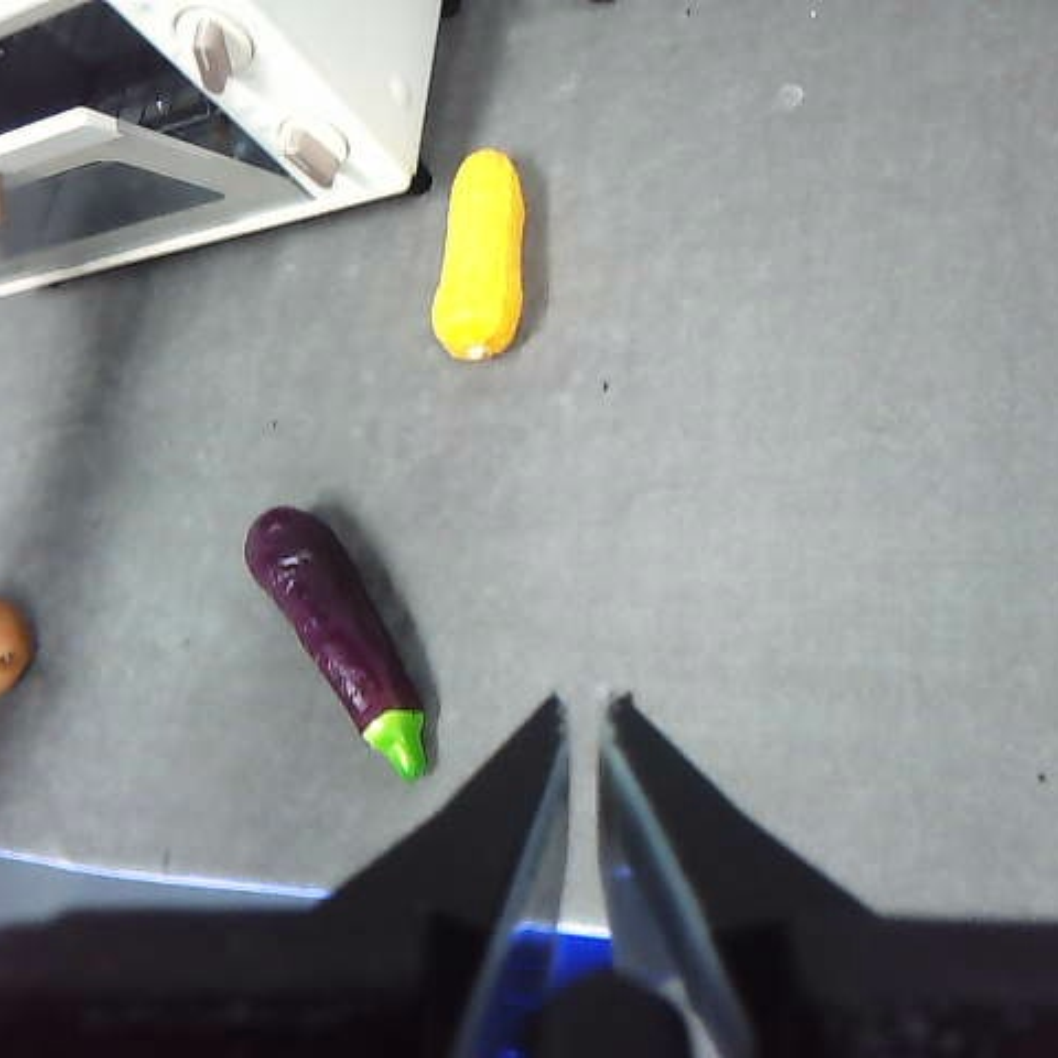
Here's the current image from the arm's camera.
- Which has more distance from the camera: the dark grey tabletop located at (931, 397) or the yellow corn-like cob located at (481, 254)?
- The yellow corn-like cob
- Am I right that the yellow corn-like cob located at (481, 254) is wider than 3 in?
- No
